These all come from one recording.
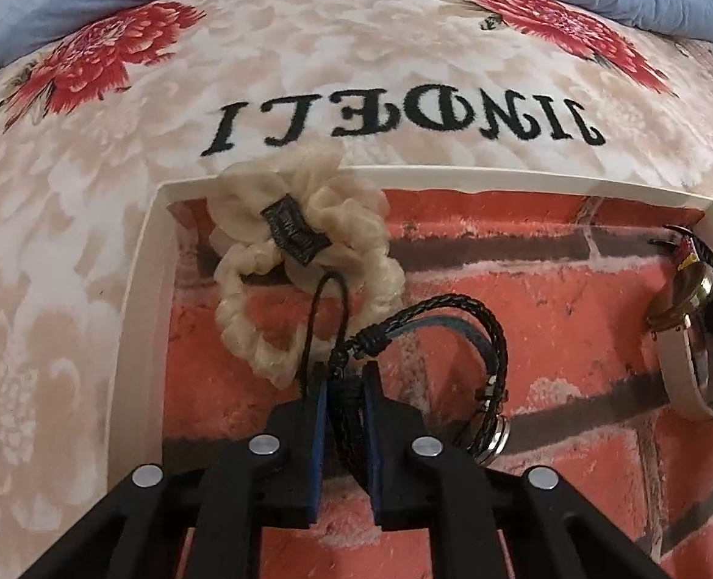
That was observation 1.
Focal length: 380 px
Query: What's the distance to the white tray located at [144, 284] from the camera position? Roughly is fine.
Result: 5 inches
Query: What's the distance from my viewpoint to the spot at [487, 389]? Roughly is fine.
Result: 5 inches
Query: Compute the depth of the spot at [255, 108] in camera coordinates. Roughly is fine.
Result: 8 inches
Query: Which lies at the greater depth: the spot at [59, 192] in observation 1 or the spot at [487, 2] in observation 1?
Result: the spot at [487, 2] in observation 1
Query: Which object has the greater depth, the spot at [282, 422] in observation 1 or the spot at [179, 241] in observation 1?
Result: the spot at [179, 241] in observation 1
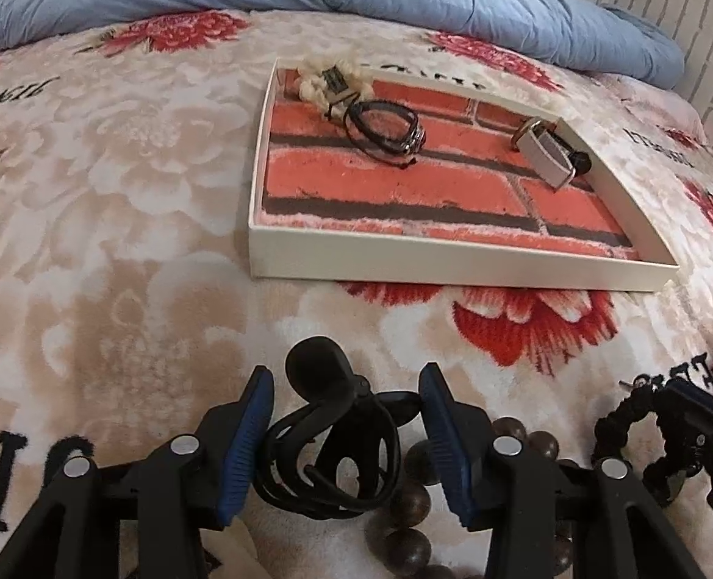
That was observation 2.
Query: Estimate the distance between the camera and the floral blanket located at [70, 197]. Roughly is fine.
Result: 8 inches
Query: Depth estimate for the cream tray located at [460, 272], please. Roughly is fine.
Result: 8 inches
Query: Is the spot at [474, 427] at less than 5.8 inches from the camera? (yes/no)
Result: yes
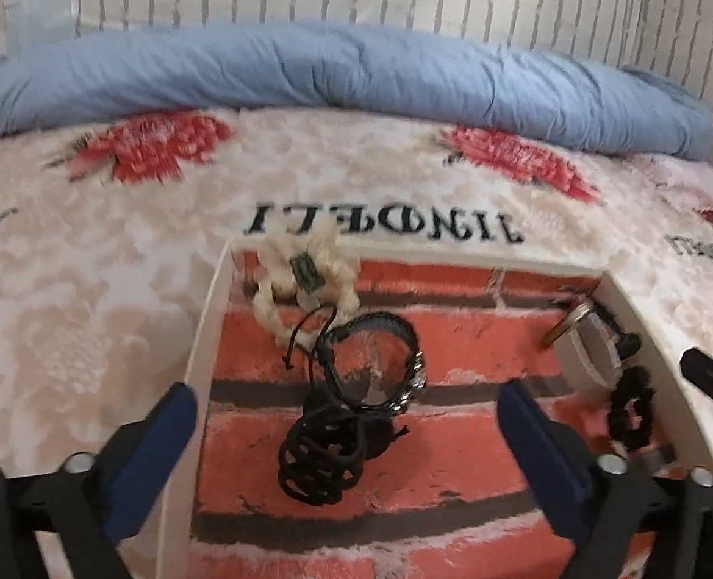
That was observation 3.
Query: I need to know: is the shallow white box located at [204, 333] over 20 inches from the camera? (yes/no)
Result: no
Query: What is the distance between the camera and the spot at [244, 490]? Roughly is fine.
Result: 6 inches
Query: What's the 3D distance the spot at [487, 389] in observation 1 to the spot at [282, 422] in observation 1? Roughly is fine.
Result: 3 inches
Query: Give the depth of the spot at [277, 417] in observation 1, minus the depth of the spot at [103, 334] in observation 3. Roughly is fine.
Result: -5 inches
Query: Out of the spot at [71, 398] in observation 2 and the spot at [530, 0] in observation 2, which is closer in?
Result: the spot at [71, 398] in observation 2
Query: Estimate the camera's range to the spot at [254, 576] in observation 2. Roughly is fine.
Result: 3 inches
